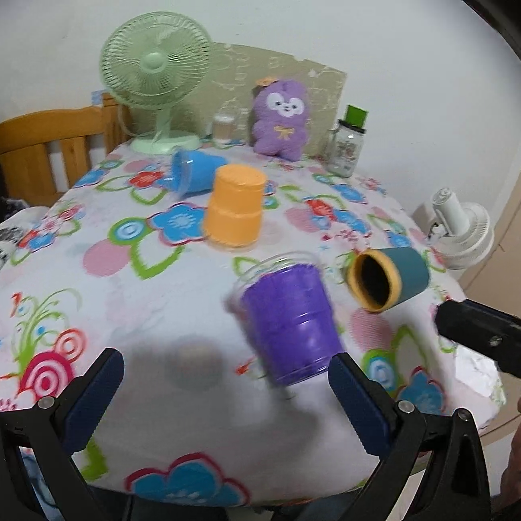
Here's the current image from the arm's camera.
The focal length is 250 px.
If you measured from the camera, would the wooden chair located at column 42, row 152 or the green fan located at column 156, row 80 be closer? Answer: The green fan.
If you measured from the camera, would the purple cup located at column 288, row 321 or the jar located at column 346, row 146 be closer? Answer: The purple cup.
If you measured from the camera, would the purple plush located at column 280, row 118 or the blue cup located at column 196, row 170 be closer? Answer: The blue cup.
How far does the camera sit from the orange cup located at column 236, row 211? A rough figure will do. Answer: 24 cm.
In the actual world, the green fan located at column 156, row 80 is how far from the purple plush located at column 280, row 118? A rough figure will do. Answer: 29 cm.
